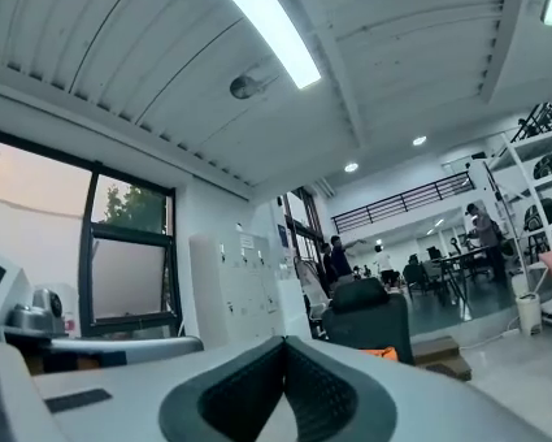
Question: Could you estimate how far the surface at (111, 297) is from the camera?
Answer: 1.53 meters

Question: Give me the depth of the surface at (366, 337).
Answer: 0.94 meters

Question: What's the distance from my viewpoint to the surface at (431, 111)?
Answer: 2.02 meters

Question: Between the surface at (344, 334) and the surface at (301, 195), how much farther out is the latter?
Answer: 4.64 meters

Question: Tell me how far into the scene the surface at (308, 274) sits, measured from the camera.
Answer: 3.81 meters

